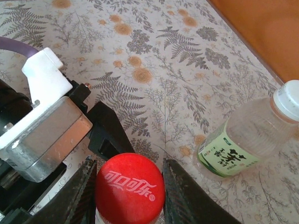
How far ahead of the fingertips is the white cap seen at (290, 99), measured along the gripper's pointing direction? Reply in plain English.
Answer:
108 millimeters or so.
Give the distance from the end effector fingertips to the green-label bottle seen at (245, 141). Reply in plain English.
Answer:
Around 208 millimeters to the green-label bottle seen at (245, 141).
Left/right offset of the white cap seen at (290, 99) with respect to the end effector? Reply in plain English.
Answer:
It's 153 millimeters to the right.
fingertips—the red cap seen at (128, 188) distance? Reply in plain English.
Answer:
I estimate 12 millimeters.
